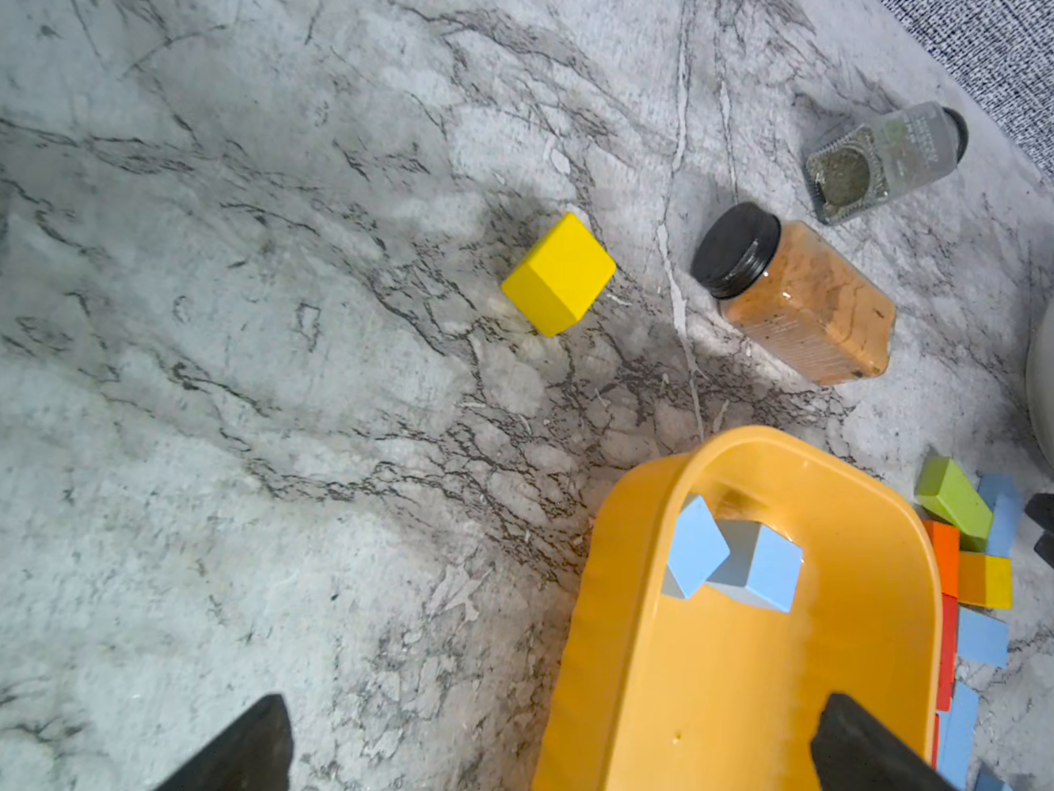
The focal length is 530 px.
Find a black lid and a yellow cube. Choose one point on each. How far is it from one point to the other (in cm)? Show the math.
Black lid: at (741, 242), depth: about 24.0 cm
Yellow cube: at (556, 281), depth: about 20.1 cm
Gap in the image plane: about 8.8 cm
Depth gap = 24.0 - 20.1 = 3.9 cm
Straight-line distance = sqrt(gap in the image plane^2 + depth gap^2) = sqrt(8.8^2 + 3.9^2) = 9.6 cm
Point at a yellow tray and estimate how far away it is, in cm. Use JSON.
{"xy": [678, 790], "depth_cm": 23.8}
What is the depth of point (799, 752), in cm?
8.5
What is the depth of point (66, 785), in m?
0.150
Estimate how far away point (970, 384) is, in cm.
38.1
